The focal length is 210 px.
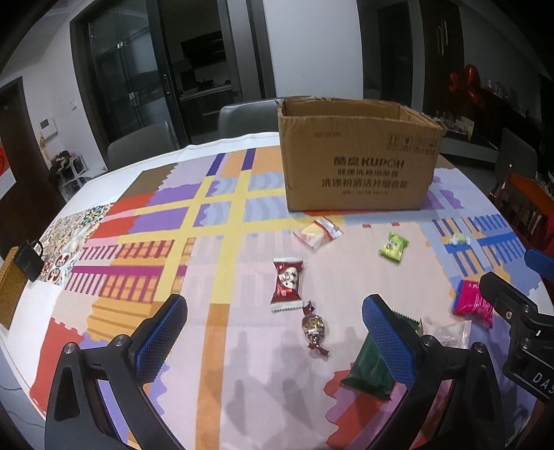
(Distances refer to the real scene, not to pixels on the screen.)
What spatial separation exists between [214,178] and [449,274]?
47.8cm

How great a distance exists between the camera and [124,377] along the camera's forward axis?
0.044 meters

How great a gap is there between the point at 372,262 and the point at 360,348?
0.366 ft

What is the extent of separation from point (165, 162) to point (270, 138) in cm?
35.7

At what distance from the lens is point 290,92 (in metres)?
1.155

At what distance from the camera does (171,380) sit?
167 millimetres

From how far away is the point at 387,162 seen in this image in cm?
24.9

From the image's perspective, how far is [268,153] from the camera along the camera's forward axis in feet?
1.707

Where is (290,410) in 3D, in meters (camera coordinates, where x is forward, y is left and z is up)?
(0.143, -0.014, -0.157)

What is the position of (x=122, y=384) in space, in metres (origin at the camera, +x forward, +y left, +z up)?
(0.041, 0.047, -0.046)

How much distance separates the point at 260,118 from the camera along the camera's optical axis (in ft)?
2.169

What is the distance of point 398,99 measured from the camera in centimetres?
217.6

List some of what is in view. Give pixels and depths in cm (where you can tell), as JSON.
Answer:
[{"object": "black pouch", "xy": [29, 260]}, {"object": "colourful patterned cloth", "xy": [149, 221], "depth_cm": 37.3}, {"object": "clear-and-yellow packet", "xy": [317, 233]}, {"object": "dark green packet", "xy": [368, 370], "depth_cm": 15.2}, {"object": "pale green candy", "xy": [458, 238]}, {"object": "red packet", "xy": [287, 283], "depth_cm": 22.3}]

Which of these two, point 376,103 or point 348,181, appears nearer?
point 348,181

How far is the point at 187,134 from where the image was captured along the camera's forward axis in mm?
1450

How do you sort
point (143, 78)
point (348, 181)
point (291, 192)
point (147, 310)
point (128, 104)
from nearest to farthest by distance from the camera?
point (147, 310), point (348, 181), point (291, 192), point (143, 78), point (128, 104)

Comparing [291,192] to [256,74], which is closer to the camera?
[291,192]

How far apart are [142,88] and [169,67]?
28.4 centimetres
